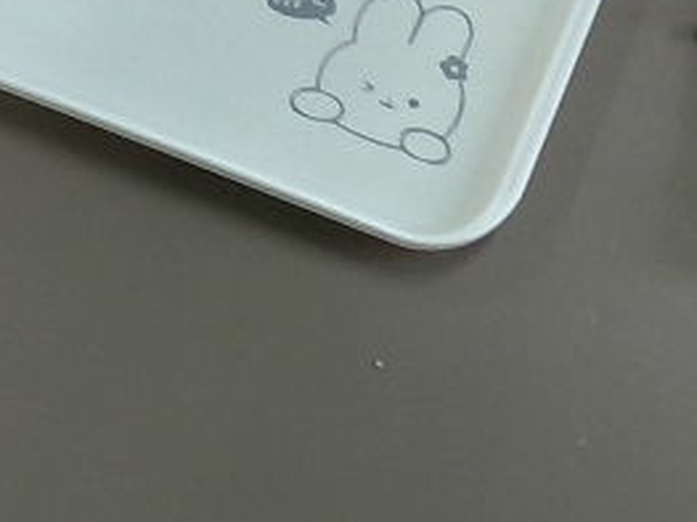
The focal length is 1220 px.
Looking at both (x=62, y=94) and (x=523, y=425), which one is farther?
(x=62, y=94)

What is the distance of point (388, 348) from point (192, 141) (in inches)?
4.01

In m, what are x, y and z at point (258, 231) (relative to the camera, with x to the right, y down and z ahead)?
(-0.031, -0.010, 0.426)

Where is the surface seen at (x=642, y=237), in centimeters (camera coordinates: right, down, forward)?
(10.3, -0.8, 42.2)

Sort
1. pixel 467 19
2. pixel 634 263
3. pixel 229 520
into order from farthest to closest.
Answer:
pixel 467 19
pixel 634 263
pixel 229 520

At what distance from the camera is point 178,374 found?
0.41 m

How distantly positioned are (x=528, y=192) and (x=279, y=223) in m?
0.09

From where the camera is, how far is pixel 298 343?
410 mm

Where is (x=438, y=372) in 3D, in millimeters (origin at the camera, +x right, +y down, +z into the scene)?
(30, 37, 405)

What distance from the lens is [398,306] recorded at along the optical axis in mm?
414

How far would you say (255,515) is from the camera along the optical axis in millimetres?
388

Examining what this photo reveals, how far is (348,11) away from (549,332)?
143mm

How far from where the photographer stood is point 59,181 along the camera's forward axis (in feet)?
1.43

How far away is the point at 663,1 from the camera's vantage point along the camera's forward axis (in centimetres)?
45.8

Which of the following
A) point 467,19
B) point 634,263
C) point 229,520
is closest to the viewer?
point 229,520

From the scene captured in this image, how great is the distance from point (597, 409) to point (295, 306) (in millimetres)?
107

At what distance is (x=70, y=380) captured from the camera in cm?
40.7

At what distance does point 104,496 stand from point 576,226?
182mm

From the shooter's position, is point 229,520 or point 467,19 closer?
point 229,520

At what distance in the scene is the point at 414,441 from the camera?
396mm

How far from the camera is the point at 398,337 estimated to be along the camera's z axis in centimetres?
41.0

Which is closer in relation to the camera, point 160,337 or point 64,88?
point 160,337

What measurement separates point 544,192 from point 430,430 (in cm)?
9.6
